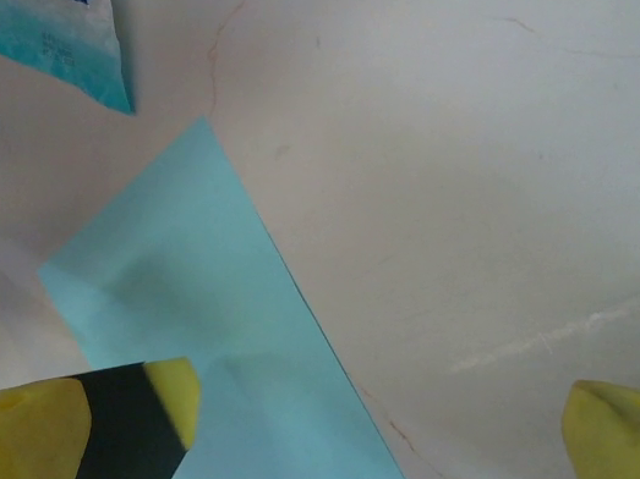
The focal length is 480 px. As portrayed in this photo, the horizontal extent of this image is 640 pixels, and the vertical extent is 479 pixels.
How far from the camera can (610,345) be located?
0.393 feet

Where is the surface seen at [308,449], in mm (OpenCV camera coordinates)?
(-5, 89, 204)

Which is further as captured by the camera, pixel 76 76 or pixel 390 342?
pixel 76 76

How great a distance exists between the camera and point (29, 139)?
240mm

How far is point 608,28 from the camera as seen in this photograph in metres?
0.097

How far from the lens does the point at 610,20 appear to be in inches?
3.80

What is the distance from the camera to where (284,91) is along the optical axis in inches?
5.74

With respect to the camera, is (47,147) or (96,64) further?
(47,147)

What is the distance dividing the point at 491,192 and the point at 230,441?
7.17 inches

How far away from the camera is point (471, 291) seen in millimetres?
135

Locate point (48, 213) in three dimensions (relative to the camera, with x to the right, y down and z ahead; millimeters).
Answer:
(-146, -14, 257)

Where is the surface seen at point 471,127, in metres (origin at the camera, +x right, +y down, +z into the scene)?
(0.038, -0.028, 0.119)

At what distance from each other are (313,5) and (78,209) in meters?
0.167

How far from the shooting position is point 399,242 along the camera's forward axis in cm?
14.3

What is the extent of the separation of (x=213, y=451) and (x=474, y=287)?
0.592 feet

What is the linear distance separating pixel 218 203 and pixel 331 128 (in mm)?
59

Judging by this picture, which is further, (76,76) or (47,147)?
(47,147)

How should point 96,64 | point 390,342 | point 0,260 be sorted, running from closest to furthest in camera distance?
point 390,342
point 96,64
point 0,260

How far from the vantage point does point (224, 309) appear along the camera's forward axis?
20.1 centimetres

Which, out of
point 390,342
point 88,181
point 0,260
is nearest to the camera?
point 390,342

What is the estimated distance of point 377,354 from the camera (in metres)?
0.164
